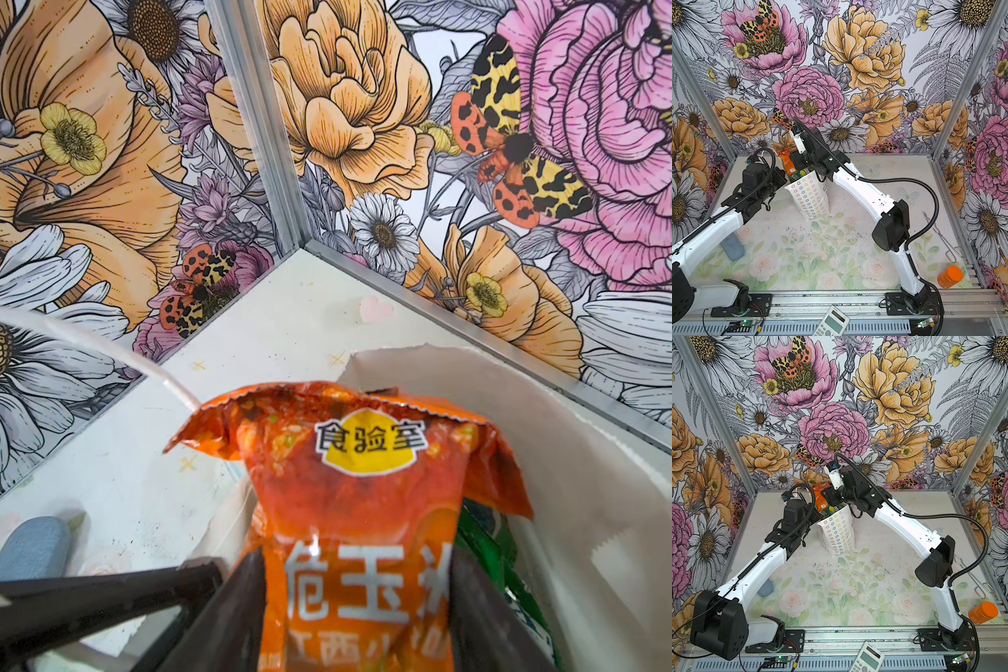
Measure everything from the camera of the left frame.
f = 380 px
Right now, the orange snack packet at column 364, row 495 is 1 in from the gripper tips.
